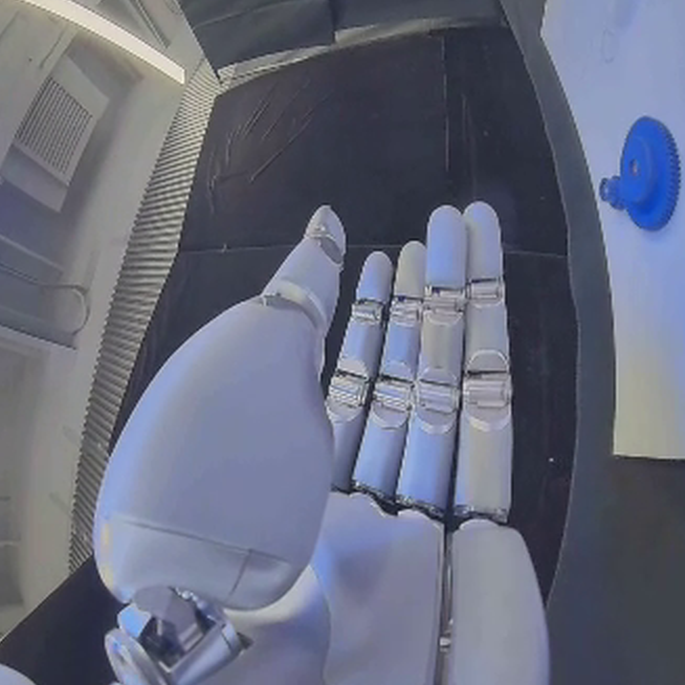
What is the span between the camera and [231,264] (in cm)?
90.0

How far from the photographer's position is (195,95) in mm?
1259

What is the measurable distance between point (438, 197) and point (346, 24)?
74.4cm

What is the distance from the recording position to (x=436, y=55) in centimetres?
77.6

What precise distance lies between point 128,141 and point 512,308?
7.939ft

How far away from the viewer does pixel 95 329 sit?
1.220 meters

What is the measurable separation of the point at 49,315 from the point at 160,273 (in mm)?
1305

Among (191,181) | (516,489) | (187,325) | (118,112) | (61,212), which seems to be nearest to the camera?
(516,489)

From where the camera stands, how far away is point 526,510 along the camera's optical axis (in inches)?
21.05

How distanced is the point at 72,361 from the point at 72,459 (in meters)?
0.507

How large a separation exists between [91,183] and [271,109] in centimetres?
176.3

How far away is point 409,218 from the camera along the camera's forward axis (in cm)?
73.8

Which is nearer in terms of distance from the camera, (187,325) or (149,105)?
(187,325)

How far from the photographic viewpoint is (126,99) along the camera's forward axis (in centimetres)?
164.9

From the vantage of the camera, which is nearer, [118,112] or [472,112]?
[472,112]

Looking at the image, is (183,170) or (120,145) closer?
(183,170)

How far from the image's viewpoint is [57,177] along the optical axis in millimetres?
1253

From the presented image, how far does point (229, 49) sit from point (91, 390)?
5.267 feet

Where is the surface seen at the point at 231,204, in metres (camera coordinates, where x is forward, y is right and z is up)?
(0.954, -0.407, 0.417)

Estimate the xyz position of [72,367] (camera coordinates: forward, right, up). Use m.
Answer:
(1.251, -1.668, -0.157)

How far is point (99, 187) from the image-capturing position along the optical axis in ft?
4.836

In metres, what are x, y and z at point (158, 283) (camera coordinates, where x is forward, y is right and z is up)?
(1.052, -0.797, 0.201)

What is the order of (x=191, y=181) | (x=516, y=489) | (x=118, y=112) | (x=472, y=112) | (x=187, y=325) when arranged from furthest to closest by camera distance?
(x=118, y=112)
(x=191, y=181)
(x=187, y=325)
(x=472, y=112)
(x=516, y=489)
